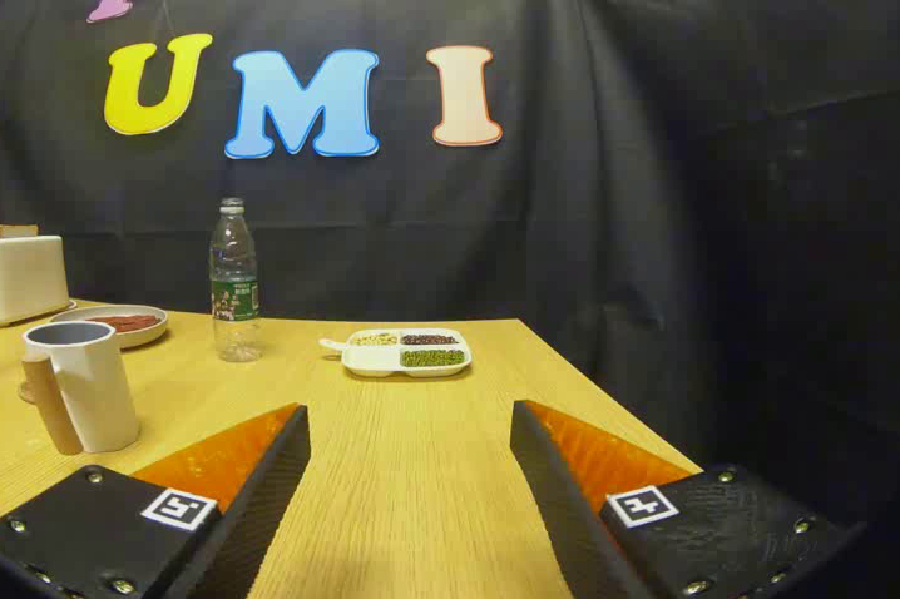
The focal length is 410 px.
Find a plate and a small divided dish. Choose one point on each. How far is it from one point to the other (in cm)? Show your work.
Plate: pixel (130, 338), depth ~ 46.3 cm
Small divided dish: pixel (375, 360), depth ~ 45.0 cm
Gap in the image plane ~ 35.4 cm
Depth gap = 46.3 - 45.0 = 1.3 cm
Straight-line distance = sqrt(gap in the image plane**2 + depth gap**2) = sqrt(35.4**2 + 1.3**2) = 35.4 cm
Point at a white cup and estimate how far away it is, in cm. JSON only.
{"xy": [108, 416], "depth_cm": 21.9}
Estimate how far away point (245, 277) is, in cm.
49.2
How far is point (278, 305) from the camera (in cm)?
85.6
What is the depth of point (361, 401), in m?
0.377
